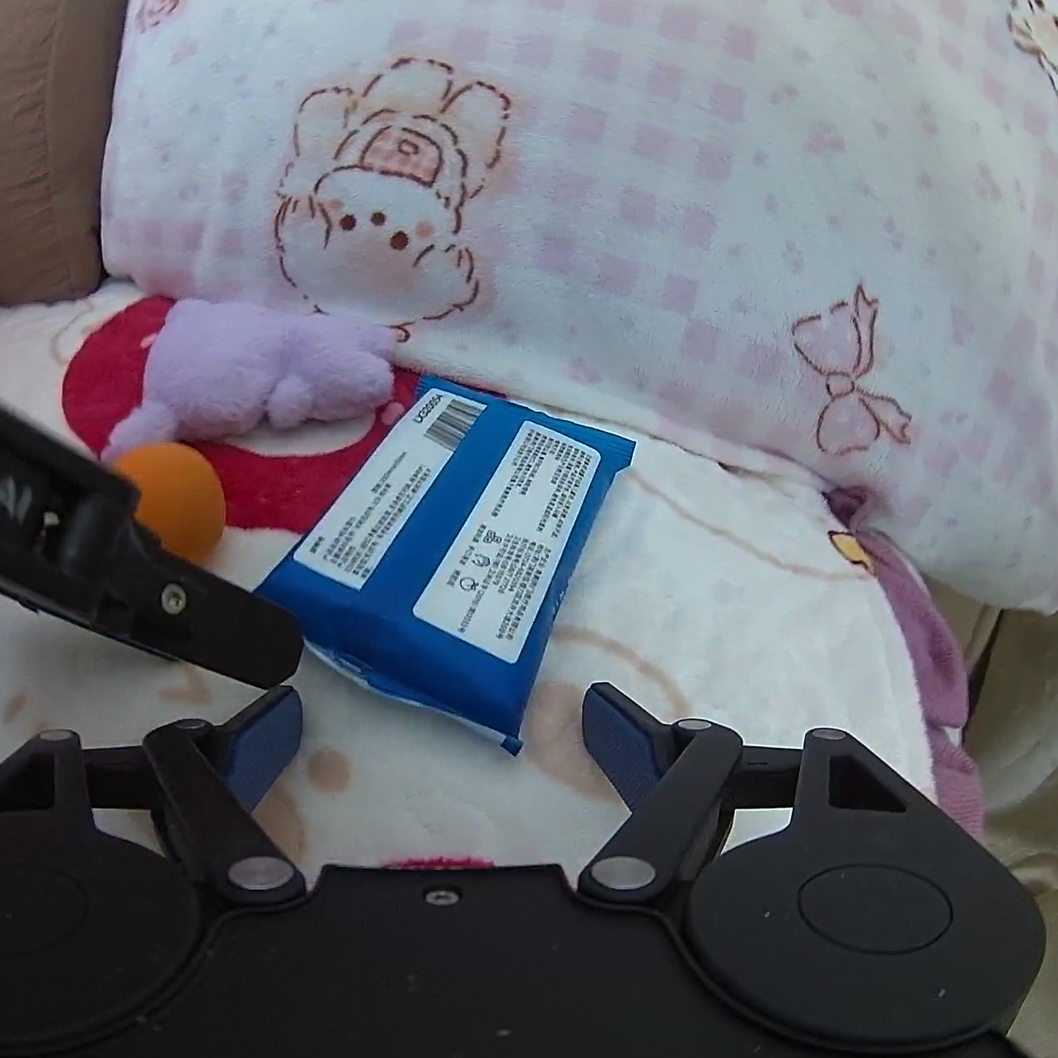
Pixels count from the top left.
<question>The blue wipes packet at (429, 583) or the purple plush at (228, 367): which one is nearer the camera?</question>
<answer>The nearer one is the blue wipes packet.</answer>
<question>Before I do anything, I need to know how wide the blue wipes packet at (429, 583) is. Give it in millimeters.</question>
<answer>About 71 mm.</answer>
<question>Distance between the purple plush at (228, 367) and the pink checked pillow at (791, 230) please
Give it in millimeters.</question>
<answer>It comes to 227 mm.</answer>
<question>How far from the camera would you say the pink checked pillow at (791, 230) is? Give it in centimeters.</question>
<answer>19.0 cm, roughly.</answer>
